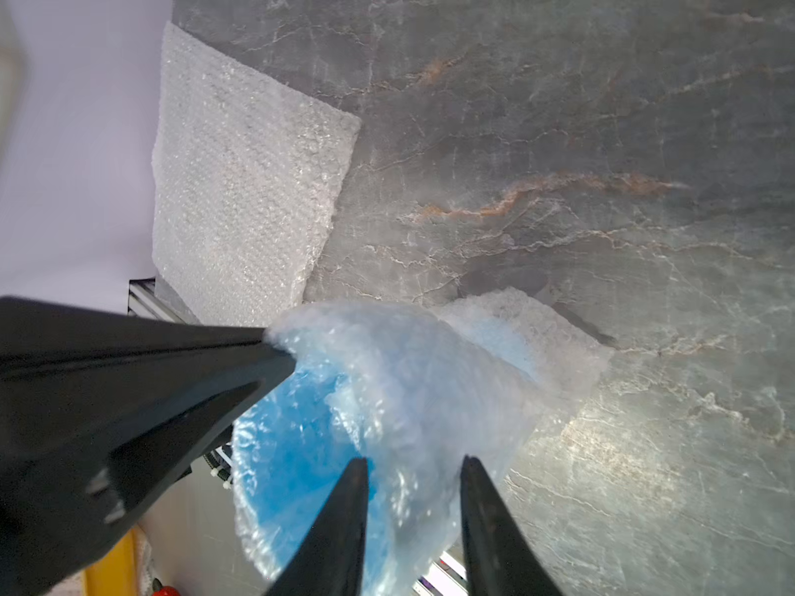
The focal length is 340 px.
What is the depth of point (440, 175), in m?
0.26
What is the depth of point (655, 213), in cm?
19.6
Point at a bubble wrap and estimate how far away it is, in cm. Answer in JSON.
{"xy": [254, 145], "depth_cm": 36.2}
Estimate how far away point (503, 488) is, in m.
0.25
